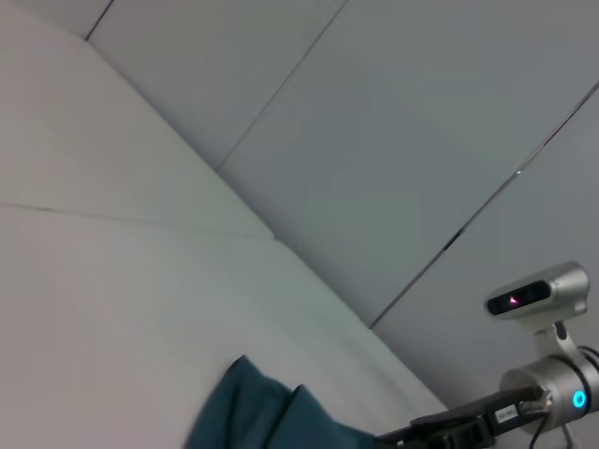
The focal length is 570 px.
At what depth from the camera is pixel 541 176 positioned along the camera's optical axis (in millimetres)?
802

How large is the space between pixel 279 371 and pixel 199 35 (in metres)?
0.70

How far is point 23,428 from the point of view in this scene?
0.975 ft

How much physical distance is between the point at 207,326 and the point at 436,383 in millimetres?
461

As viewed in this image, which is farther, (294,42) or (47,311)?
(294,42)

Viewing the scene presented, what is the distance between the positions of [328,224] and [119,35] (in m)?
0.56

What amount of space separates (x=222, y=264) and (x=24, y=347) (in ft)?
1.09

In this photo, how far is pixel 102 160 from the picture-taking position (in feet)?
2.22

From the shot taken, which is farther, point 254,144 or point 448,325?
point 254,144

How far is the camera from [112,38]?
1.10 meters

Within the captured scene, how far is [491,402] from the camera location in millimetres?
474

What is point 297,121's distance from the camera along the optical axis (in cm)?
95.4

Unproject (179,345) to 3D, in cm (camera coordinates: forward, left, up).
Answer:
(46.2, 9.2, -9.5)

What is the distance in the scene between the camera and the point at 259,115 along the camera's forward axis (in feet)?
3.23

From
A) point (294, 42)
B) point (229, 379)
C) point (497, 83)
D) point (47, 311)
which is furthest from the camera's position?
point (294, 42)

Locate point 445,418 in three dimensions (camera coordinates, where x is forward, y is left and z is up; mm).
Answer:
(459, -122, -152)

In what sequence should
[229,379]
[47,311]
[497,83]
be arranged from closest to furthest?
[47,311], [229,379], [497,83]

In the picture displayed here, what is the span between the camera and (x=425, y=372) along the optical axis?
856 mm

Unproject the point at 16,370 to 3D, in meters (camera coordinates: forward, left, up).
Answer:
(0.326, 0.157, -0.081)

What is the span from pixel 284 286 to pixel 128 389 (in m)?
0.39

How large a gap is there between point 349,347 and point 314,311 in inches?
2.53

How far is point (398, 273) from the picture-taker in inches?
34.51

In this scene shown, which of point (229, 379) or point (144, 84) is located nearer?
point (229, 379)
